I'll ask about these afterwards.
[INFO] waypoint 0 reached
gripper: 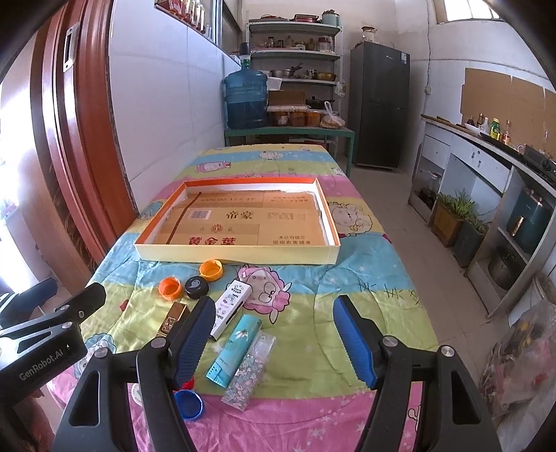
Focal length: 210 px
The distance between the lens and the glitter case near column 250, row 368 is 16 centimeters.
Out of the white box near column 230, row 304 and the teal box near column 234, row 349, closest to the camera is the teal box.
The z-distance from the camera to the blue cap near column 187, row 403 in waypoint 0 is 14 centimeters.
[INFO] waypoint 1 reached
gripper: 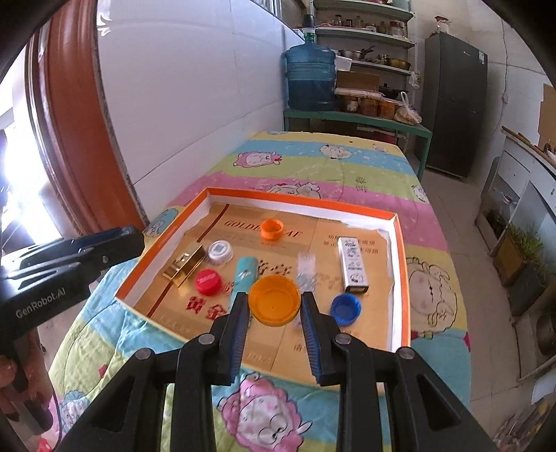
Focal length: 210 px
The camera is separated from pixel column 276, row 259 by 25 centimeters.
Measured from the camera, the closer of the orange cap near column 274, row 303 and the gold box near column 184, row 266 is the orange cap.
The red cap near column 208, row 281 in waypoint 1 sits 22 centimeters from the camera.
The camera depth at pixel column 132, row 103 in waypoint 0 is 32 centimeters.
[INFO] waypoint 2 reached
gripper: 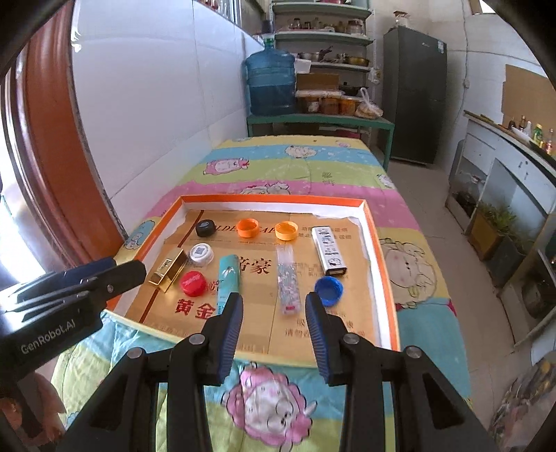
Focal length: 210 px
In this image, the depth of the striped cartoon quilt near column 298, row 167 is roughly 46 centimeters.
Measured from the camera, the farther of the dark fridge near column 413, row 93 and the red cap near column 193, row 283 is the dark fridge.
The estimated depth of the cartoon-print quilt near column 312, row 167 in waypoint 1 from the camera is 44 centimeters.
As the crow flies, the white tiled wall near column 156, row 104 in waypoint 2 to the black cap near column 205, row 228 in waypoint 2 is 33 centimeters.
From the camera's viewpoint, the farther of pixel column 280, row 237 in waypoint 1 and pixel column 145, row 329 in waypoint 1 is pixel column 280, row 237 in waypoint 1.
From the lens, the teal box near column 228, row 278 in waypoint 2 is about 23 centimeters away.
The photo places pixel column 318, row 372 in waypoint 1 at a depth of 7 centimeters.
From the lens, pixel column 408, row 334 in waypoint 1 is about 14 centimeters away.
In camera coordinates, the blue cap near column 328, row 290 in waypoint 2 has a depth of 21 centimeters.
